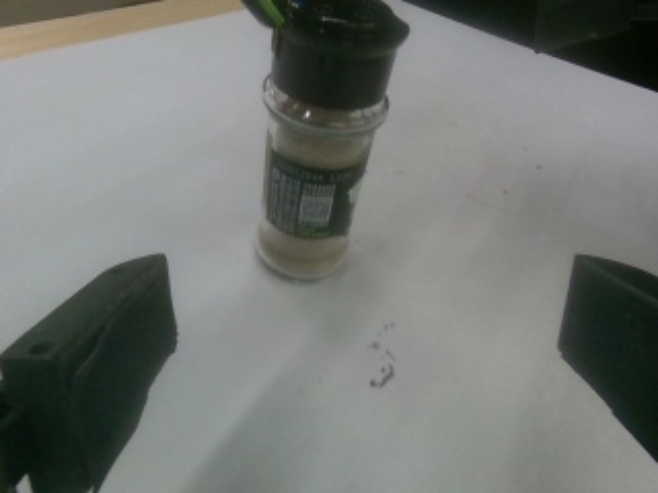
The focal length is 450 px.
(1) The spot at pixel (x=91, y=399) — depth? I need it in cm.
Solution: 6.4cm
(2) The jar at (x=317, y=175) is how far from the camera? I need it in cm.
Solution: 15.0cm
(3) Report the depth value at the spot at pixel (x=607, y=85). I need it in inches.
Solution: 17.0in
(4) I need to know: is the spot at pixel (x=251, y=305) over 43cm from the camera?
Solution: No
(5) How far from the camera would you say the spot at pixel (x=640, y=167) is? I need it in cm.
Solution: 31.8cm
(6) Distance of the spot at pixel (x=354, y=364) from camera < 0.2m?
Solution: Yes
